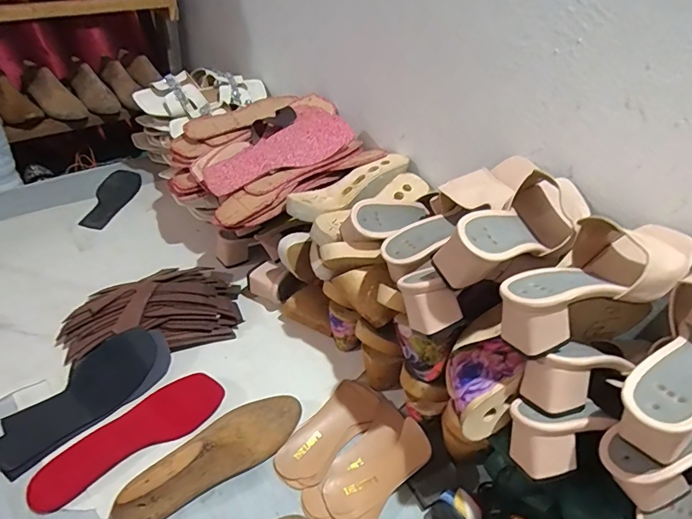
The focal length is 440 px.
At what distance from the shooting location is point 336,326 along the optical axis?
667mm

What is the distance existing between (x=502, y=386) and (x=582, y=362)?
7.7 cm

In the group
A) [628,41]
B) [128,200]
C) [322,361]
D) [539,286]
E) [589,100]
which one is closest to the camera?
[539,286]

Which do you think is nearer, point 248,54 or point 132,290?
point 132,290

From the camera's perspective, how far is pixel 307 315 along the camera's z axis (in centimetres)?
70.2

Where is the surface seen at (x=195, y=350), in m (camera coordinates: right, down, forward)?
(-0.236, 0.143, 0.684)

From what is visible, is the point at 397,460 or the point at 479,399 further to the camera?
the point at 397,460

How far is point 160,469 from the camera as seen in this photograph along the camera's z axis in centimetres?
48.3

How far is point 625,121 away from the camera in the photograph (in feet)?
1.62

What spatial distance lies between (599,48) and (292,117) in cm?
49.8

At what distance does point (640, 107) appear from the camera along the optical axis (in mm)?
477

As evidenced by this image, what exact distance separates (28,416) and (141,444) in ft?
0.51

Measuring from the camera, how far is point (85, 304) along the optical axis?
0.69 metres

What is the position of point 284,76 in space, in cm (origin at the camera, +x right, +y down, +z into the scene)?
(-15.4, -46.2, 110.1)

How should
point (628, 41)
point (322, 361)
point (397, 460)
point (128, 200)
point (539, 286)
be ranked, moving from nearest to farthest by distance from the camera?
point (539, 286), point (628, 41), point (397, 460), point (322, 361), point (128, 200)

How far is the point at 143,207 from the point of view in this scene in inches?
37.27

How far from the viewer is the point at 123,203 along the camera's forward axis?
3.089 feet

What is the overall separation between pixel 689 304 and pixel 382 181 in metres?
0.43

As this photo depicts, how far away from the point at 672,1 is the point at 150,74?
1.26 metres

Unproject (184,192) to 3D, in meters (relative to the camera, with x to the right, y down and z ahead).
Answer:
(-0.278, -0.116, 0.756)

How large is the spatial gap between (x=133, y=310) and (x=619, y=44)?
714 millimetres

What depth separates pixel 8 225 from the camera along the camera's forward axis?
837 millimetres

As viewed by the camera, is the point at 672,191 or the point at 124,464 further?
the point at 124,464
